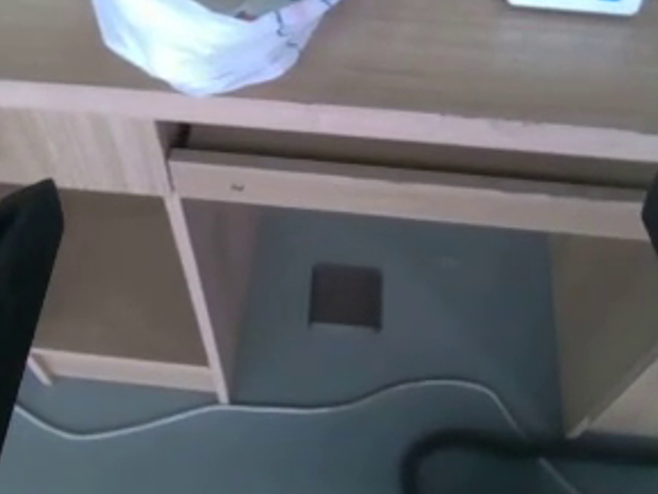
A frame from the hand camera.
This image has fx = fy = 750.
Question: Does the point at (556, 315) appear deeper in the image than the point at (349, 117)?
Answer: yes

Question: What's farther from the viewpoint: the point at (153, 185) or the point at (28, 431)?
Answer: point at (28, 431)

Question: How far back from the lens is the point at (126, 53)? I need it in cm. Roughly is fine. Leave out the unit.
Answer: 48

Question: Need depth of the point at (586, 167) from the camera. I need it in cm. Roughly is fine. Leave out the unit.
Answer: 60

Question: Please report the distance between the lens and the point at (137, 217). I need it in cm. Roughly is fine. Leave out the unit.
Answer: 117

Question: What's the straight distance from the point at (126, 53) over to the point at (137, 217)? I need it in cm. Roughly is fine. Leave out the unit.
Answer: 72

